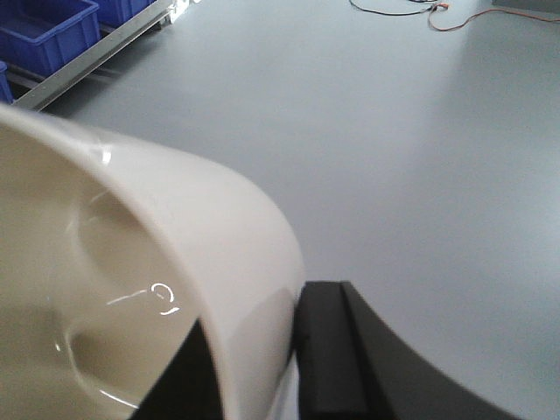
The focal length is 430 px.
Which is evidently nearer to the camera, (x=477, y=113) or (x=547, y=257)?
(x=547, y=257)

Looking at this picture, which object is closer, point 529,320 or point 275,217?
point 275,217

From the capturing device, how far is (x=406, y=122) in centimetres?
172.7

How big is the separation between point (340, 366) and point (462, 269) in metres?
1.295

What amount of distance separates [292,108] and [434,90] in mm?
606

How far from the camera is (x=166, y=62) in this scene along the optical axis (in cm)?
216.9

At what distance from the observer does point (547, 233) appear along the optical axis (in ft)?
4.367

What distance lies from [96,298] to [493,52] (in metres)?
2.247

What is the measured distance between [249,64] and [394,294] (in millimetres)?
1351

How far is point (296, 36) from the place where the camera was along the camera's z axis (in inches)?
89.14

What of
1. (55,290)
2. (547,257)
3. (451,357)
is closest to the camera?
(55,290)

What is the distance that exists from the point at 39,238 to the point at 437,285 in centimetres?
122.4

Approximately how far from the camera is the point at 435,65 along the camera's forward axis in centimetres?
199.5

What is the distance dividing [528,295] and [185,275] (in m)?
1.338

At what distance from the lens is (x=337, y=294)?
11.6cm

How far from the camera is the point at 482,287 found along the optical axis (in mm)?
1224

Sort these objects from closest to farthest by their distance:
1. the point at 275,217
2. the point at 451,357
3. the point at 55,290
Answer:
1. the point at 275,217
2. the point at 55,290
3. the point at 451,357

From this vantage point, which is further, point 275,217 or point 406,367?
point 275,217

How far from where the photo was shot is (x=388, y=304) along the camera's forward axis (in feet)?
3.963

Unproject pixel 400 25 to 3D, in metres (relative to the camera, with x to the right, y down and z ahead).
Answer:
(0.618, -0.884, 2.265)

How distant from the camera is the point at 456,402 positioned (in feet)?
0.223

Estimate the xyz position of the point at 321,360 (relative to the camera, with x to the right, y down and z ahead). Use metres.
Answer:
(0.009, 0.034, 0.091)

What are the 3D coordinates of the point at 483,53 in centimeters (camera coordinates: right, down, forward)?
(93.8, -66.2, 203.2)
